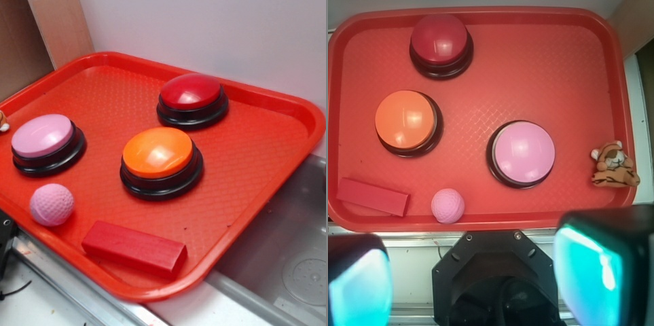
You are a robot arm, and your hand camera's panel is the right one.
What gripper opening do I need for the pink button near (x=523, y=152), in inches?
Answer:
2.9 in.
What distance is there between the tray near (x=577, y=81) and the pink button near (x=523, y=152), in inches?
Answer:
5.6 in.
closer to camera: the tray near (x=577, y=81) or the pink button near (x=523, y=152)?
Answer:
The pink button.
